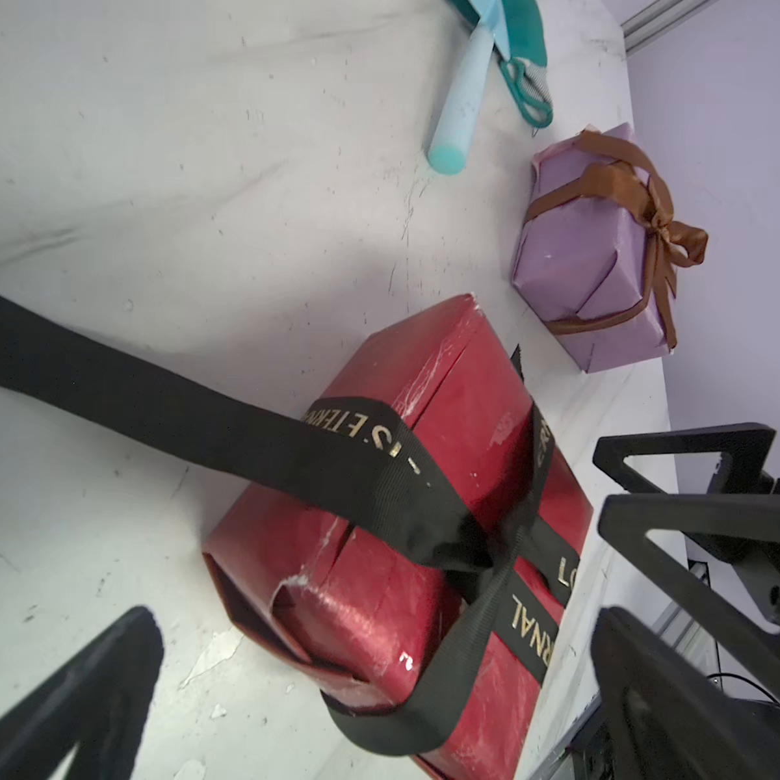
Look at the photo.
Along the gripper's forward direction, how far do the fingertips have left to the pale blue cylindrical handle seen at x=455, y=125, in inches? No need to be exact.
Close to 10 inches.
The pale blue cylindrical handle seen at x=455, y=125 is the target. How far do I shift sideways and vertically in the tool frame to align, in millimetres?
It's 47 millimetres right and 100 millimetres up in the gripper's frame.
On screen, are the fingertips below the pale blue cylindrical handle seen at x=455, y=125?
Yes.
